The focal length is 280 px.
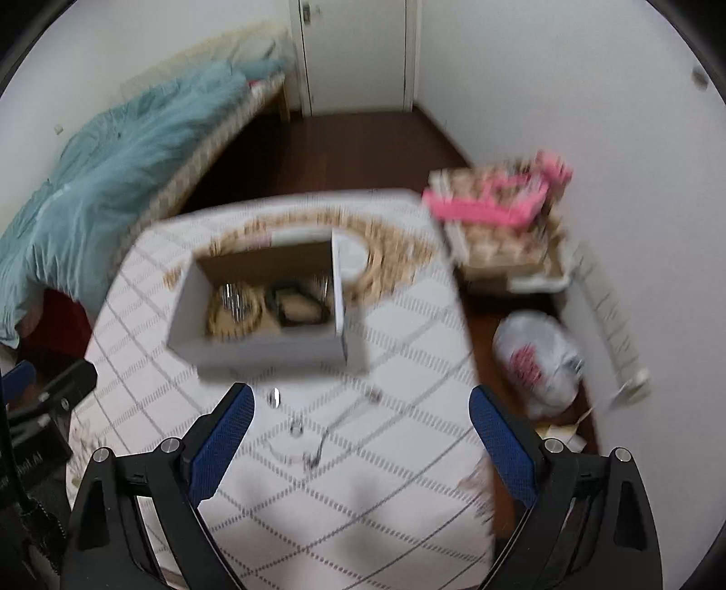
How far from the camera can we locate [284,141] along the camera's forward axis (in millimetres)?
1616

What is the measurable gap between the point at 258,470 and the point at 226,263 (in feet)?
0.77

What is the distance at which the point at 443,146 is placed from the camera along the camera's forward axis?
1512 millimetres

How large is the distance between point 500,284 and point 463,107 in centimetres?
110.6

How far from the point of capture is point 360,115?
1872mm

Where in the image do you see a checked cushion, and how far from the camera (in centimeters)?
(494, 204), 77.8 centimeters

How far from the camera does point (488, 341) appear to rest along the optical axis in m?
0.78

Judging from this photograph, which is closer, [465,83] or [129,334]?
[129,334]

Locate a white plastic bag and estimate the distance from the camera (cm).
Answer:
[536, 358], 55.3 cm

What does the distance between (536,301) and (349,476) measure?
2.921ft

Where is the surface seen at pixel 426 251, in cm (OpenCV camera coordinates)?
(9.1, -7.8, 37.3)

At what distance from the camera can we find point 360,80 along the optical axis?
5.654ft

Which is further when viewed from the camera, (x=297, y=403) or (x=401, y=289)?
(x=401, y=289)

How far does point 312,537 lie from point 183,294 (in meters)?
0.28

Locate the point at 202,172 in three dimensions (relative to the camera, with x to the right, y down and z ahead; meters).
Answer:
(-0.504, -0.433, 0.711)

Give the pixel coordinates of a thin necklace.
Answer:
(345,413)

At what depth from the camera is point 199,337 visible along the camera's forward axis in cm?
29.7

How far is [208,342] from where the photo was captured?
0.743 feet

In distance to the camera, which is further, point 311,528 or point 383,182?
point 383,182

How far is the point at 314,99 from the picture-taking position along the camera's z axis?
1844mm

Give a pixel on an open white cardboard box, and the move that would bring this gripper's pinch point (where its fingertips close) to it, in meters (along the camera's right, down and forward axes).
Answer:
[258,349], offset (-0.096, 0.001, 0.116)
